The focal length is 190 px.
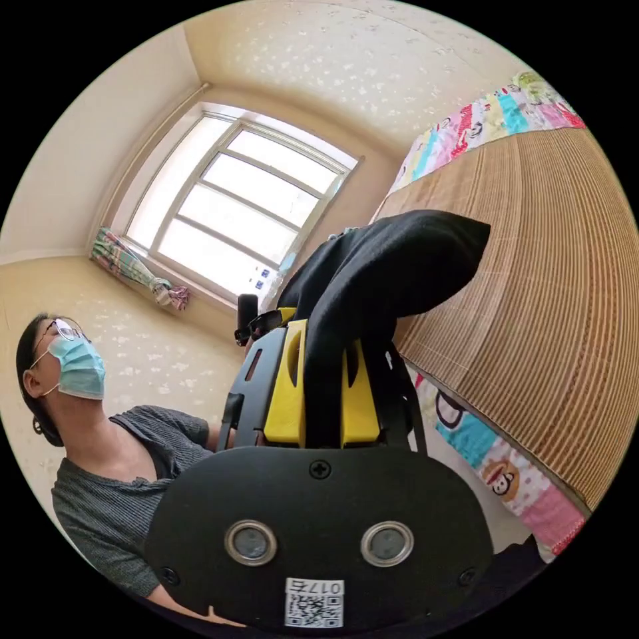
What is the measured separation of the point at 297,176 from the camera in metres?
1.458

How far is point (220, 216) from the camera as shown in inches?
57.33

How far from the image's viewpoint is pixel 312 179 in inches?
58.40

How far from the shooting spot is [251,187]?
142.4 cm

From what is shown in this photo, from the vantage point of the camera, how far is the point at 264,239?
157.7 cm

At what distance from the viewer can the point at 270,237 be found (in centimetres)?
158.2

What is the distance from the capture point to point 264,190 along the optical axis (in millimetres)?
1452

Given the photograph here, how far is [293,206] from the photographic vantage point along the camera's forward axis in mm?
1530

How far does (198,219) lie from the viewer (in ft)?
4.650
